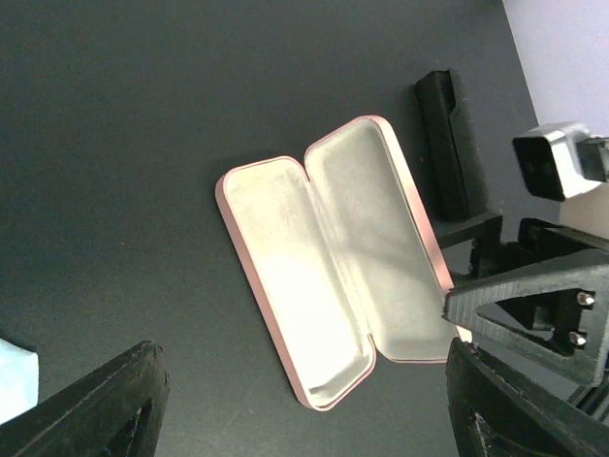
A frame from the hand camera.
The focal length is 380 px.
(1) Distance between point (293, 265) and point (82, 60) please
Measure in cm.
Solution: Approximately 17 cm.
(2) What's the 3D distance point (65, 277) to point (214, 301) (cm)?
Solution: Approximately 8 cm.
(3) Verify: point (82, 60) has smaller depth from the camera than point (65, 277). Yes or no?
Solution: No.
